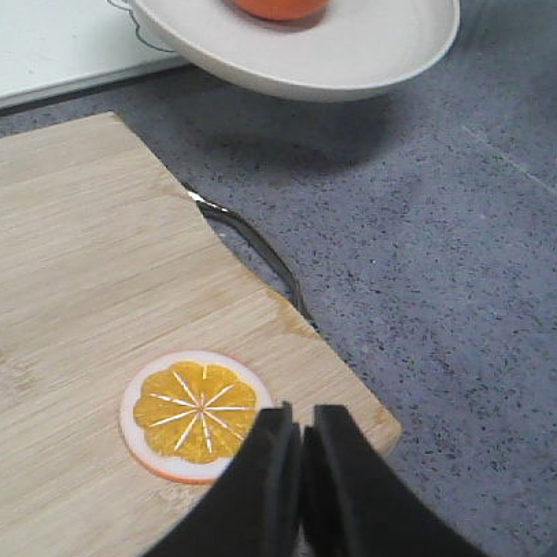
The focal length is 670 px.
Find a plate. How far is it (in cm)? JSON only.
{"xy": [365, 44], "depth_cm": 41.8}
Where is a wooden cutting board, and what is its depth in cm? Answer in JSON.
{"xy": [40, 262], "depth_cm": 29.7}
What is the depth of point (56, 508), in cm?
23.0
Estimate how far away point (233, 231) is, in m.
0.352
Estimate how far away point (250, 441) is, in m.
0.108
